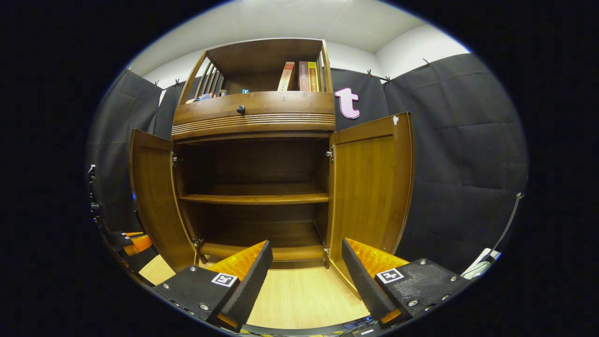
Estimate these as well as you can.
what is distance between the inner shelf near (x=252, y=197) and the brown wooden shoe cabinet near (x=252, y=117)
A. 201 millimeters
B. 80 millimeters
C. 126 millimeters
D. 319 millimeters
D.
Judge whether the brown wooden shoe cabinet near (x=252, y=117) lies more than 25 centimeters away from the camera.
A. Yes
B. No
A.
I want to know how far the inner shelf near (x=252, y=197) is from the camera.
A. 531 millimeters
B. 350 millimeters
A.
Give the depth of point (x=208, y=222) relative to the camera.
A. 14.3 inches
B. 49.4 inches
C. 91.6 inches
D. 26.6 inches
D.
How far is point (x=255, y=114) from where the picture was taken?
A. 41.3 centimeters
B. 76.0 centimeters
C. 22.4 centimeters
A.
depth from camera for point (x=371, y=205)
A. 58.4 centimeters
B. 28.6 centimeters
B.
